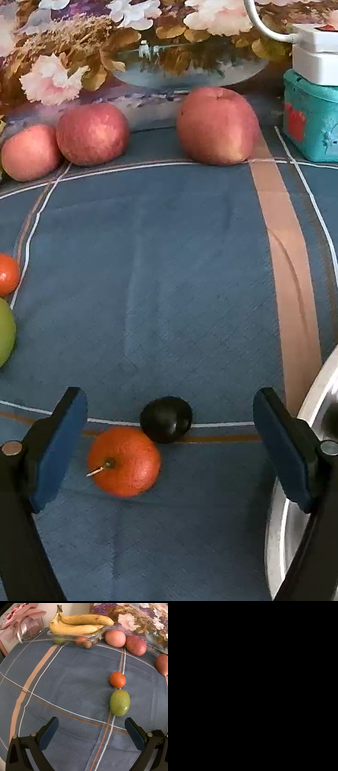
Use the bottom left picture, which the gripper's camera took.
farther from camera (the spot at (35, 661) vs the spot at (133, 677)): The spot at (35, 661)
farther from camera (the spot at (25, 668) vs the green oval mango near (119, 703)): The spot at (25, 668)
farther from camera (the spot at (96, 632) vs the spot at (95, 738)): The spot at (96, 632)
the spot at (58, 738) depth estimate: 5in
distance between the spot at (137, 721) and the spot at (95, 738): 4in
